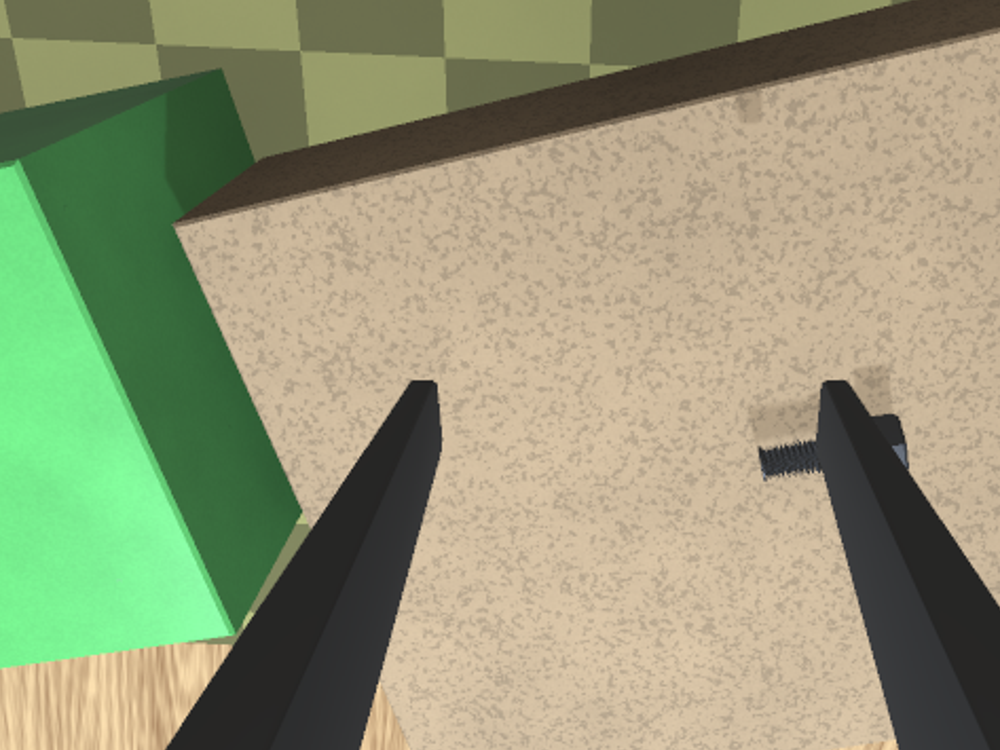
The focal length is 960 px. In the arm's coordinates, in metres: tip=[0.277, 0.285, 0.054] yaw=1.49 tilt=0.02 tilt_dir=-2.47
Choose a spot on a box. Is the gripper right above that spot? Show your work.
Box: pixel (660, 370)
Going straight down, the gripper lands at: (632, 308)
Offset right in the image ≈ 0.006 m
Offset up in the image ≈ -0.015 m
Image right, in the arm's axes = (cos(yaw), sin(yaw)) = (cos(1.49), sin(1.49)) = (0.081, 0.997)
Image up, in the arm's axes = (-sin(yaw), cos(yaw)) = (-0.997, 0.081)
Move = offset right · image right + offset up · image up = 0.006 · (0.081, 0.997) + (-0.015) · (-0.997, 0.081) = (0.015, 0.005) m
Target = tip + move = (0.277, 0.285) + (0.015, 0.005) = (0.292, 0.290) m
Distance to move = √(0.015² + 0.005²) = 0.016 m
Lined up (within 0.02 m)? 0.016 < 0.02, so yes
